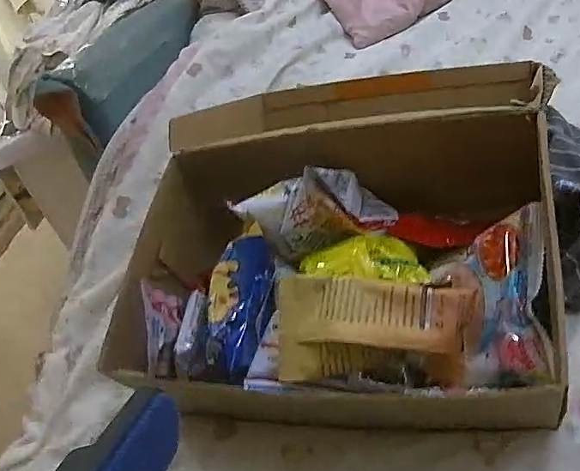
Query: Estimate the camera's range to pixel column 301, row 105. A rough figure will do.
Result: Roughly 55 centimeters.
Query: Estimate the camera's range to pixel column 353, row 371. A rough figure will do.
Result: Roughly 28 centimeters.
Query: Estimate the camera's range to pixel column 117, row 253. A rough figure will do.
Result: Roughly 56 centimeters.
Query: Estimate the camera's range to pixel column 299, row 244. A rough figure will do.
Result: Roughly 36 centimeters.
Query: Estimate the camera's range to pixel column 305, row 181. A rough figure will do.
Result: Roughly 34 centimeters.
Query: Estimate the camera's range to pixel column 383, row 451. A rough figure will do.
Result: Roughly 30 centimeters.
